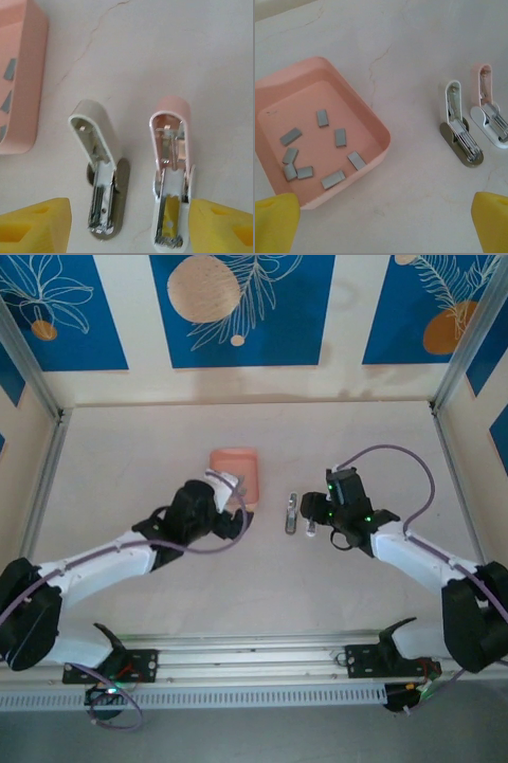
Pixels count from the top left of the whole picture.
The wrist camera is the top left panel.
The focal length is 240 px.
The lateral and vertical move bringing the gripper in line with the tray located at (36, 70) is 9.7 cm to the left and 1.1 cm up.
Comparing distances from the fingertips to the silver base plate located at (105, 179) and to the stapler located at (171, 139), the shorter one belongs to the stapler.
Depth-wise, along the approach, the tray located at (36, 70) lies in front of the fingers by 17.8 cm.
